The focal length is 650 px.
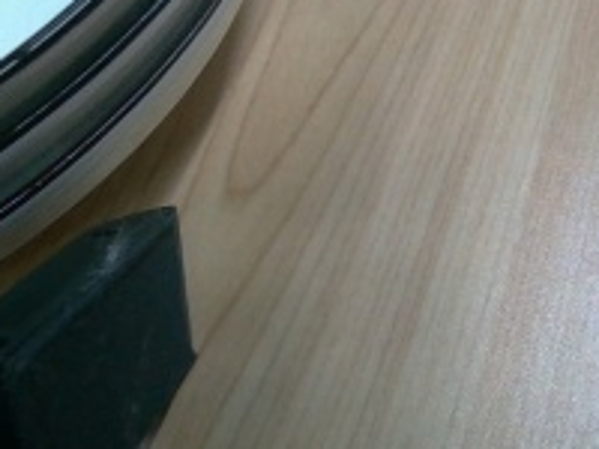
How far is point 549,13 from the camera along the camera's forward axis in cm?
12.1

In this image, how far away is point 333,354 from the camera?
98 millimetres

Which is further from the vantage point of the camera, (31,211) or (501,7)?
(501,7)

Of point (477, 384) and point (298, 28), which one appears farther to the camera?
point (298, 28)

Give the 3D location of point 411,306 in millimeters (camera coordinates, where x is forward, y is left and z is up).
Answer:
(99, -17, -13)

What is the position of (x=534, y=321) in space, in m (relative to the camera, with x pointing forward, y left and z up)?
(0.095, -0.036, -0.015)

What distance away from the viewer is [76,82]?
0.08 metres

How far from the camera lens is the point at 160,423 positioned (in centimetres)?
9.7

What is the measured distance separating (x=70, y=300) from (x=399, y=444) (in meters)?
0.05

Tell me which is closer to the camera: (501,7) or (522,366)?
(522,366)

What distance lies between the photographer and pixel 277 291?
0.10m

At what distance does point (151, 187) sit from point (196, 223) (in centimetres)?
1.1

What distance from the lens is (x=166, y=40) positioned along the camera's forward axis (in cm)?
8.6

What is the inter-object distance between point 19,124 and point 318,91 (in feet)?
0.19

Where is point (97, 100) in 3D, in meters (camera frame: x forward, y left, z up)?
(0.080, 0.023, 0.014)

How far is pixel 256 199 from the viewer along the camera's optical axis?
4.38 inches

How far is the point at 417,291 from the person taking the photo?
0.328ft

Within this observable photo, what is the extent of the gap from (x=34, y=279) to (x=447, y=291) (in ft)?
0.19

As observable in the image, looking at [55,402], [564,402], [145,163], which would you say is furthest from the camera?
[145,163]

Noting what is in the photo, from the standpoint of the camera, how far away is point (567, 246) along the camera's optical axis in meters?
0.10

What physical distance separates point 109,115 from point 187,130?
0.04 metres

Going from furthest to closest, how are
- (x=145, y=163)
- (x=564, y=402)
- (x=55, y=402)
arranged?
(x=145, y=163) > (x=564, y=402) > (x=55, y=402)
